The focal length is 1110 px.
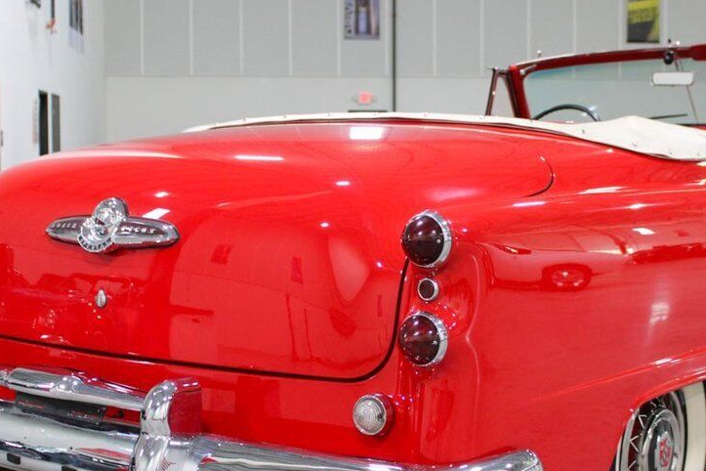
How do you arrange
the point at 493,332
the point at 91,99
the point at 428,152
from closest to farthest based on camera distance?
the point at 493,332 → the point at 428,152 → the point at 91,99

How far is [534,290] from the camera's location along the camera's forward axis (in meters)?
2.02

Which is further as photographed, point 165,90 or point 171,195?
point 165,90

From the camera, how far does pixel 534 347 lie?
2.02m

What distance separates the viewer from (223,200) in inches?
87.9

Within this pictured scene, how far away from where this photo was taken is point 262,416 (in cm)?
210

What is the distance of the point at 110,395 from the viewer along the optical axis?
2209mm

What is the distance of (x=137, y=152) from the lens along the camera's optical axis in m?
2.59

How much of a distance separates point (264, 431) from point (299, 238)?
369 millimetres

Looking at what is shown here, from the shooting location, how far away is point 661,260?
7.66 feet

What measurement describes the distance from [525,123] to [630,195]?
1.52 feet

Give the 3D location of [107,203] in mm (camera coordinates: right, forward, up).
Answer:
(-504, 2321, 65)

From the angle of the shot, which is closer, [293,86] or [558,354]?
[558,354]

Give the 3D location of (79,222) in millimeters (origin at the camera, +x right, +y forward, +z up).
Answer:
(-571, 2359, 27)

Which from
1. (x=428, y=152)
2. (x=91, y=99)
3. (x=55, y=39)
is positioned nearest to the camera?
(x=428, y=152)

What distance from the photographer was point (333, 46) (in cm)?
2067

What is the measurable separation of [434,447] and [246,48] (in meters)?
19.3

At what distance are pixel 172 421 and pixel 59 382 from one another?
322mm

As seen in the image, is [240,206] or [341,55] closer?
[240,206]

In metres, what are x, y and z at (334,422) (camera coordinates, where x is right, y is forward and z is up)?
(-0.03, 2.02, -0.34)

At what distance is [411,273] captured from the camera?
6.46 feet

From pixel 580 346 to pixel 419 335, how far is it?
0.39 meters

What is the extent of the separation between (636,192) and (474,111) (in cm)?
1760
